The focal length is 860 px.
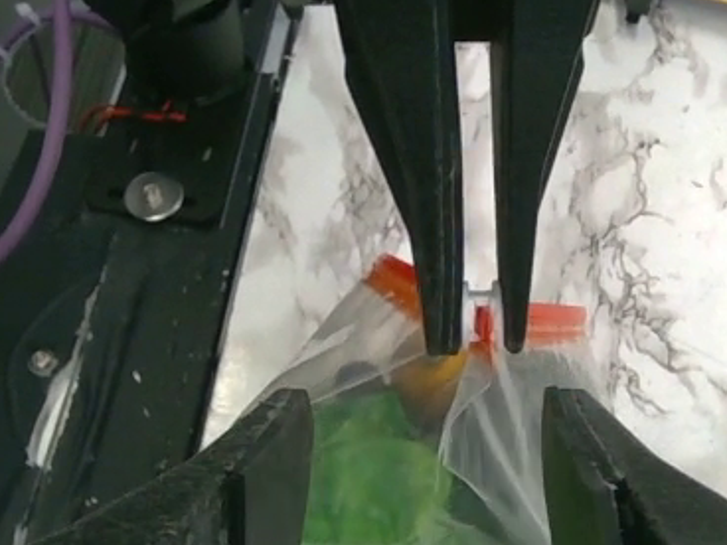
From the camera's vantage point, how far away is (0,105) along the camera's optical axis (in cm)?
49.6

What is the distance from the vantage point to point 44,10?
1.734 feet

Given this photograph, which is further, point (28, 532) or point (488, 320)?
point (28, 532)

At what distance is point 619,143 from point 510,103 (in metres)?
0.354

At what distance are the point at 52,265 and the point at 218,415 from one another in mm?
117

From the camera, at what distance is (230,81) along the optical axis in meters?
0.485

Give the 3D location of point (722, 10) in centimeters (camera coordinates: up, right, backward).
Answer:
(17.2, 23.5, -54.0)

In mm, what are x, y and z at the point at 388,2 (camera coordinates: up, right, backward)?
(46, 5, -149)

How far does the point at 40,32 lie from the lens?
1.719ft

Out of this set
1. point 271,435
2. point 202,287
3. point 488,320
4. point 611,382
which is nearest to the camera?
point 271,435

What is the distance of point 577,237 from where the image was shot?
17.88 inches

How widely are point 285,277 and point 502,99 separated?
296 millimetres

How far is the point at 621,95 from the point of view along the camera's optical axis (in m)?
0.504

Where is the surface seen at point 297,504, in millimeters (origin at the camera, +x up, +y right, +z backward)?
(-37, -10, -137)

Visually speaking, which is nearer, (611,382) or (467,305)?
(467,305)

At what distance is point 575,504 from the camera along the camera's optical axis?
0.375ft

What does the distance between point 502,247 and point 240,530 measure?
0.086 metres

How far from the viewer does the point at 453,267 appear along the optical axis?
17.1 centimetres

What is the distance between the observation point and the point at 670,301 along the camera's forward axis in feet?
1.426

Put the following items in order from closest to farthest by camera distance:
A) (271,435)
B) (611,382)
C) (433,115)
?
(271,435), (433,115), (611,382)

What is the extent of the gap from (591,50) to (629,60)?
0.024 metres

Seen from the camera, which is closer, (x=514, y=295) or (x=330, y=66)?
(x=514, y=295)

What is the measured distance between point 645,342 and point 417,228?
0.951 feet
